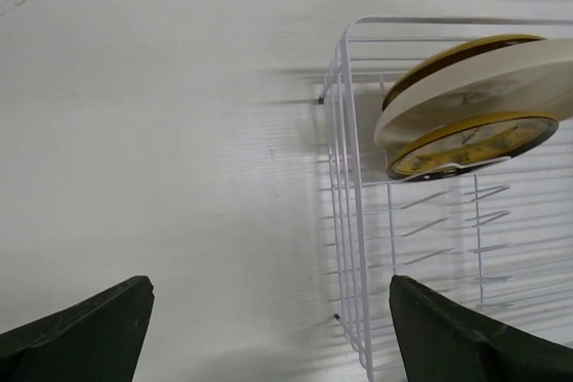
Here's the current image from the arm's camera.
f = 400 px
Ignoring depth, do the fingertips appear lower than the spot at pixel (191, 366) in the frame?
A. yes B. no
B
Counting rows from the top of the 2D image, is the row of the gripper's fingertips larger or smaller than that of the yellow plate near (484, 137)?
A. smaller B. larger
B
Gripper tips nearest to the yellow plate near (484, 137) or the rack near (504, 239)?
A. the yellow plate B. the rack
A
